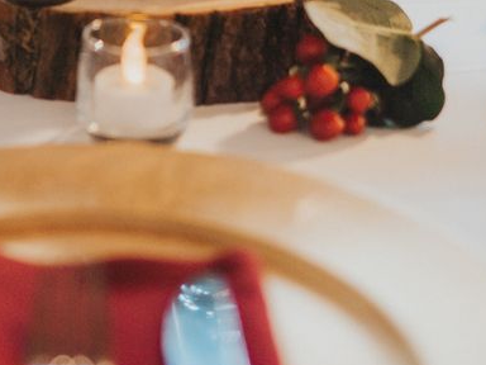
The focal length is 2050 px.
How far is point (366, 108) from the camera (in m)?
1.15
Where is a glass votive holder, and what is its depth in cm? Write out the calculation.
Location: (134, 79)
Endpoints: (129, 17), (143, 138)
Size in the image = √((143 - 129)² + (138 - 17)²) = 122 px
Actual size ≈ 6.4 cm
Depth = focal length × actual size / size in the image = 2050 × 6.4 / 122 = 107.5 cm
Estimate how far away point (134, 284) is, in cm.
96.8
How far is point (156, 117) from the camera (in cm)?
108.4
